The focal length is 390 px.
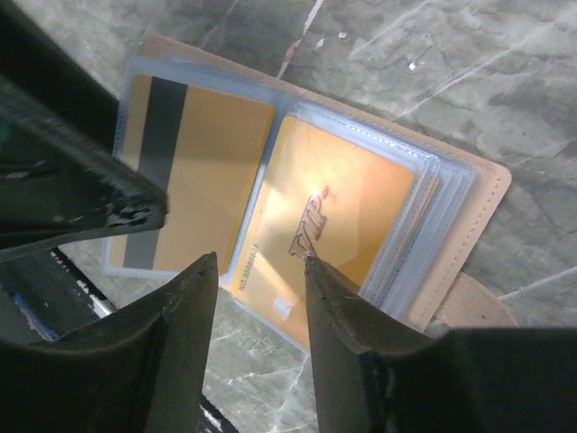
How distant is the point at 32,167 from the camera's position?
9.7 centimetres

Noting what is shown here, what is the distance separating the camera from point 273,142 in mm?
157

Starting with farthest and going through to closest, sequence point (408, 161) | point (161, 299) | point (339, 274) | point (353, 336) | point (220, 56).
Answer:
1. point (220, 56)
2. point (339, 274)
3. point (408, 161)
4. point (161, 299)
5. point (353, 336)

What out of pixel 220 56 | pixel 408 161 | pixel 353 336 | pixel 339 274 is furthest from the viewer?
pixel 220 56

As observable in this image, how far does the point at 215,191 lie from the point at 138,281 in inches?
3.87

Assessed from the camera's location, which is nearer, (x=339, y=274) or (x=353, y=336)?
(x=353, y=336)

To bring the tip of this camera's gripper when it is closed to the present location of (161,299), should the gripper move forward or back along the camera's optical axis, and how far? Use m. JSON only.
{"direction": "back", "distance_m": 0.052}

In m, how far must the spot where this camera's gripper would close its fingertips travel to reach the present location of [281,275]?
0.018

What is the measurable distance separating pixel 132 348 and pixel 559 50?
14.4 centimetres

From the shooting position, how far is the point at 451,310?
156 mm

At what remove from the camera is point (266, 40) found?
0.523 feet

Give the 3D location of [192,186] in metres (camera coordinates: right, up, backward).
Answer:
(-0.040, 0.013, -0.163)

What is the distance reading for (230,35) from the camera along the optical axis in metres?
0.166

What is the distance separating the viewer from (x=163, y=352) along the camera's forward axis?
0.079 meters

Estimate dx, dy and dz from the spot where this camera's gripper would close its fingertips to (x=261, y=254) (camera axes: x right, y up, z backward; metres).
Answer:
(-0.001, 0.002, -0.017)

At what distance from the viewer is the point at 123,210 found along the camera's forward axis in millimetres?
114

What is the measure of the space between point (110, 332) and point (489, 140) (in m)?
0.130

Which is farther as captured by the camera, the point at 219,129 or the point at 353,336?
the point at 219,129

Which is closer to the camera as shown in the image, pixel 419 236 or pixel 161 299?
pixel 161 299

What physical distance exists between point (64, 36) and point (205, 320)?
0.180m

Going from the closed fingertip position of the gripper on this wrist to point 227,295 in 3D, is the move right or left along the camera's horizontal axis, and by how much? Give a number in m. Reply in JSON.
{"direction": "left", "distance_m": 0.021}

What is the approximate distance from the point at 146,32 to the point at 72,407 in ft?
0.585

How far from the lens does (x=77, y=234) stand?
11.2 cm

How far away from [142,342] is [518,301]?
13.5cm

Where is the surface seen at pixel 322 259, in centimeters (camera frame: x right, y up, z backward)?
(1.3, -1.6, -15.2)

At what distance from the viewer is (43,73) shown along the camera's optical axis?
12.7 cm

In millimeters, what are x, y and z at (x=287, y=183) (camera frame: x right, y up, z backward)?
(-1, 13, -153)
